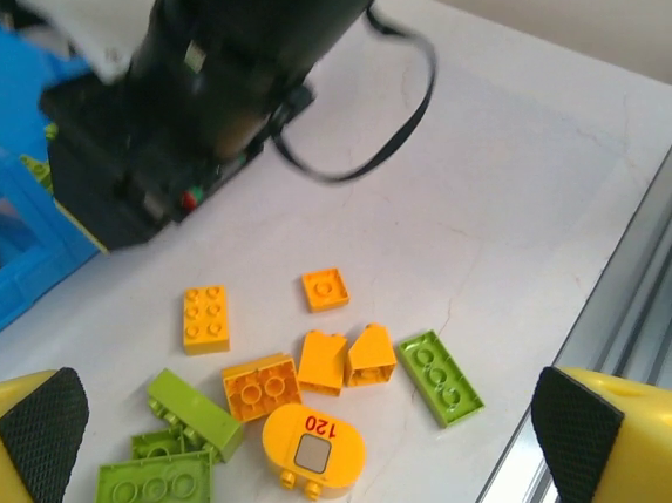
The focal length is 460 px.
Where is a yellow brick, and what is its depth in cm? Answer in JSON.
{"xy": [206, 310], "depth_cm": 34.5}
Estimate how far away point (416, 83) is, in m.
0.595
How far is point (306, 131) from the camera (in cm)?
52.1
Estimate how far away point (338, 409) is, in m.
0.318
